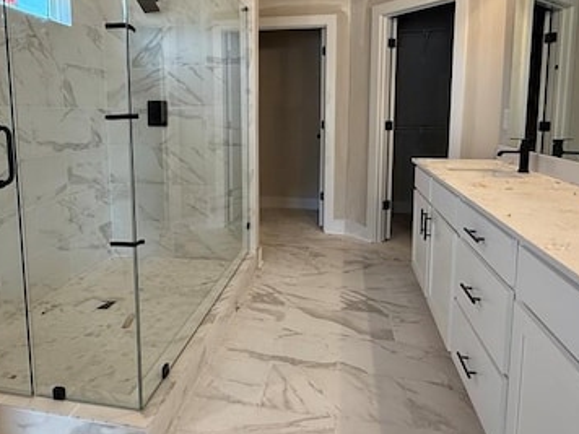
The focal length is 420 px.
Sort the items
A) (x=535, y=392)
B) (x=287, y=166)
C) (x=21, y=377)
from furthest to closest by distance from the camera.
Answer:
(x=287, y=166) → (x=21, y=377) → (x=535, y=392)

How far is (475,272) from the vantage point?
148 centimetres

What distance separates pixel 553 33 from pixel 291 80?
3.09 m

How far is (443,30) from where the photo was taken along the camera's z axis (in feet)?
13.4

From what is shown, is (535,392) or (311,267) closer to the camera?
(535,392)

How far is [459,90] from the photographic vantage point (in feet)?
8.97

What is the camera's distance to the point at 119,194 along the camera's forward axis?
8.53 ft

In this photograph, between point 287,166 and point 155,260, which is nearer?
point 155,260

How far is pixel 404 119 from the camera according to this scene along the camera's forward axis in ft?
14.6

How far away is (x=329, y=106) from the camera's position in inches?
143

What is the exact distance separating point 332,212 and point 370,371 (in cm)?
214

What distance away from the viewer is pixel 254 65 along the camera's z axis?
2699mm

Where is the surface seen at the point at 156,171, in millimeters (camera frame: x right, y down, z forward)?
(-794, -286, 2411)

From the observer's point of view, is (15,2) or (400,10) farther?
(400,10)

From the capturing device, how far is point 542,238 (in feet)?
3.47

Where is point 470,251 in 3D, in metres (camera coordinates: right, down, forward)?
(0.63, 0.10, 1.54)

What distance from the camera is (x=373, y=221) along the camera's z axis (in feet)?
12.1

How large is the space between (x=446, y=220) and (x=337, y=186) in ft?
6.77

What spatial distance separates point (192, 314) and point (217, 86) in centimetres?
148

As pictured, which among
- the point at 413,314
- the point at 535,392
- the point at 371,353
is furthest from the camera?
the point at 413,314

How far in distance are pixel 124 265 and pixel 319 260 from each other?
60.7 inches

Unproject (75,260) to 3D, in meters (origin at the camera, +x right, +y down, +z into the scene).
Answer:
(-1.34, 0.25, 2.58)

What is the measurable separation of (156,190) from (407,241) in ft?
7.45
